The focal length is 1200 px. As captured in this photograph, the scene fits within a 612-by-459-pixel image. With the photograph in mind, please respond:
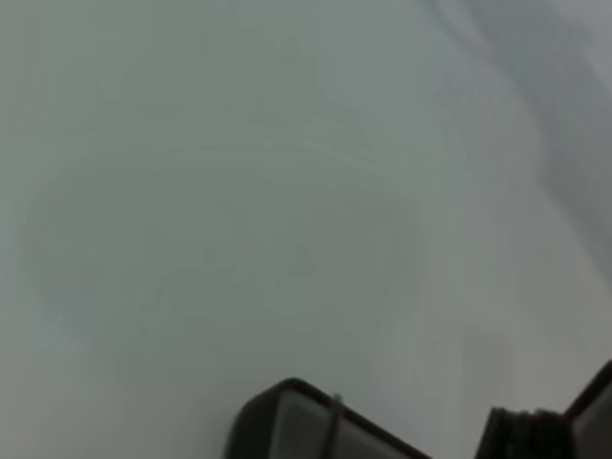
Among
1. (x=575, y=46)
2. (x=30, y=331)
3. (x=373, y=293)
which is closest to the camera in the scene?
(x=30, y=331)

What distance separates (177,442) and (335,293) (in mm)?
66

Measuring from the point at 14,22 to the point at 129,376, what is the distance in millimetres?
92

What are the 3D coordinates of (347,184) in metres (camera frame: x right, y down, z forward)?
(0.011, -0.012, 0.333)

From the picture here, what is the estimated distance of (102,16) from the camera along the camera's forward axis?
1.009 ft

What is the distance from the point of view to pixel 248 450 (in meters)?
0.268

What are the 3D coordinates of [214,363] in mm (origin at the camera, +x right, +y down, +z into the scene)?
(-22, 32, 283)

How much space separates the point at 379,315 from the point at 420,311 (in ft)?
0.047

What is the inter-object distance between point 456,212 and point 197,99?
8.7cm

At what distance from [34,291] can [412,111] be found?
5.80 inches

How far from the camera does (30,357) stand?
0.252 metres

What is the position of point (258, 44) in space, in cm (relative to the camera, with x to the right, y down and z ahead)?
(-1.3, -5.2, 33.7)

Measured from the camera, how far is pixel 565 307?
36.5 centimetres

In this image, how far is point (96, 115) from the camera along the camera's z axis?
29.2 cm

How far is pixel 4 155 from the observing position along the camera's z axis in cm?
26.9

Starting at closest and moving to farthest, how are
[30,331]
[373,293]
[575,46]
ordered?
[30,331] < [373,293] < [575,46]

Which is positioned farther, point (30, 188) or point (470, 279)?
point (470, 279)

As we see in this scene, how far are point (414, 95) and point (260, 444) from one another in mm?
141

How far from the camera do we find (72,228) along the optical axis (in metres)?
0.272

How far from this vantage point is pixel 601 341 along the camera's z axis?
0.370 metres

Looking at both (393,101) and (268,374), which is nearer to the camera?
(268,374)

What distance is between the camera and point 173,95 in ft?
1.019

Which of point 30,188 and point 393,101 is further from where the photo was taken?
point 393,101
